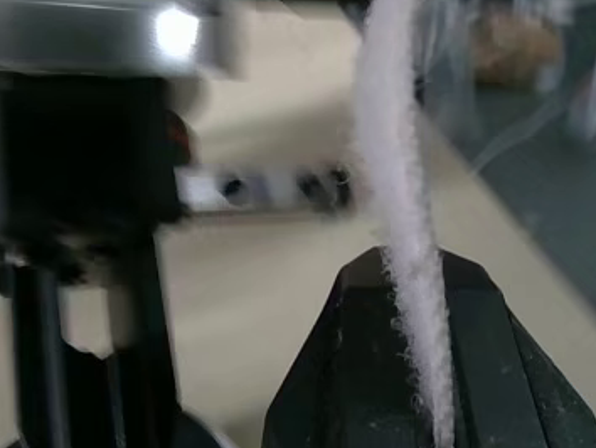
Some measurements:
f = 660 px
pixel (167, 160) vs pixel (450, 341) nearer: Pixel (450, 341)
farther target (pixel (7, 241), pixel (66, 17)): Pixel (7, 241)
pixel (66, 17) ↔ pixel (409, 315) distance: 6 centimetres
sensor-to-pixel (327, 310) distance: 7 centimetres
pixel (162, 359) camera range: 13 centimetres
